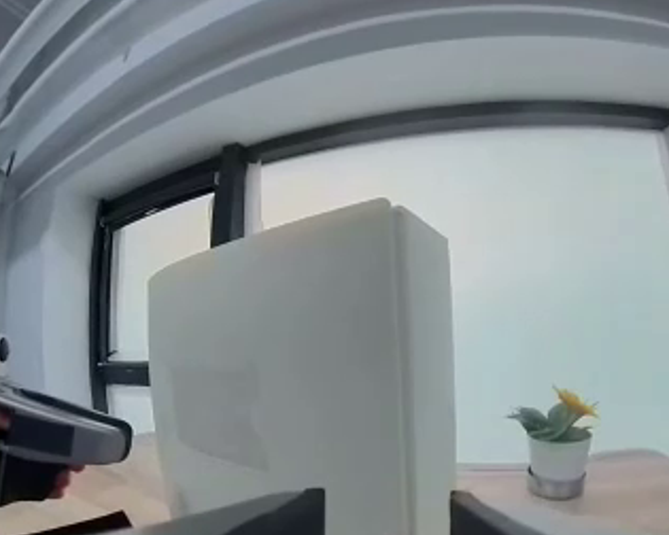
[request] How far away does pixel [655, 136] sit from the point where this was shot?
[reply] Roughly 822 mm from the viewpoint.
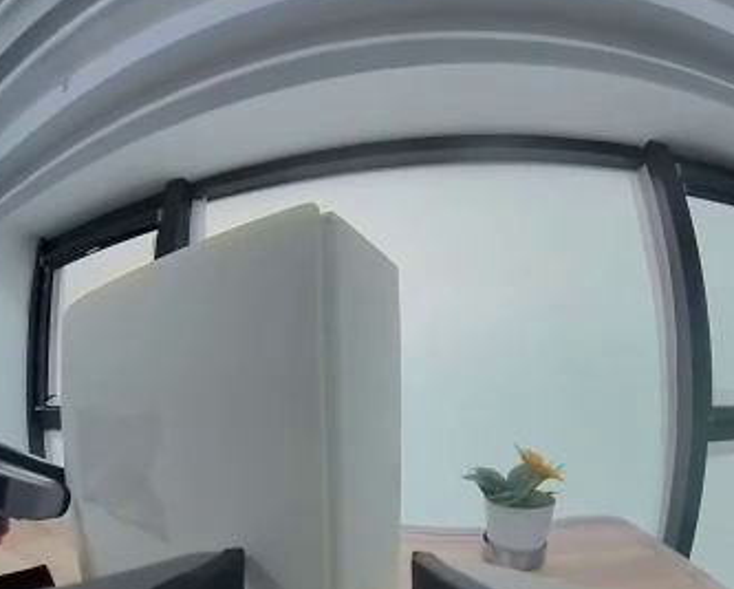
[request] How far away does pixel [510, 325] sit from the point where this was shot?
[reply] Roughly 980 mm from the viewpoint.
